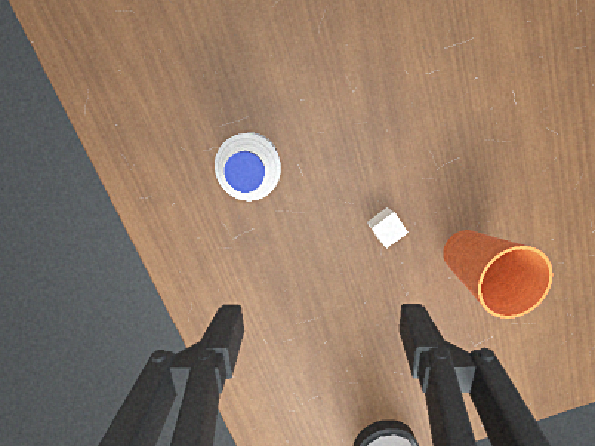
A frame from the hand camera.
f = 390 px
The horizontal and vertical correction to target the bottle is 2.1 inches left and 0.9 inches up.
The left-right offset of the cube with respect to the end effector is 2.8 inches right.
Measured along the approach axis, the fingertips are short of the cube by 9.9 inches.
Relative to the end effector, the surface at 583,11 falls on the right.
